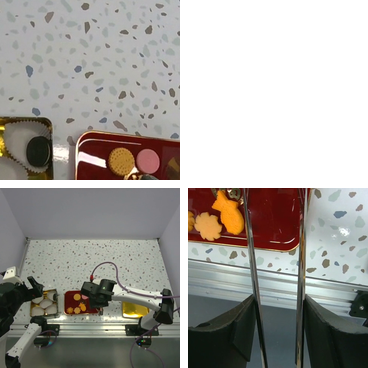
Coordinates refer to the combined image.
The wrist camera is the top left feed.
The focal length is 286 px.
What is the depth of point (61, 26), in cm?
52.6
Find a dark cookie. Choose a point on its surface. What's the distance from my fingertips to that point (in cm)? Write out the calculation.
Where the fingertips would meet: at (56, 179), depth ≈ 14.8 cm
Dark cookie: at (37, 150), depth ≈ 43.1 cm
Forward = object depth - fingertip depth = 43.1 - 14.8 = 28.3 cm
Right of the fingertips ≈ -4.5 cm
Down from the fingertips ≈ 0.3 cm
Distance = √(forward² + right² + down²) = √(28.3² + (-4.5)² + 0.3²) = 28.7 cm
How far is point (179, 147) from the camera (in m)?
0.532
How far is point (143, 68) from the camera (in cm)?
55.9
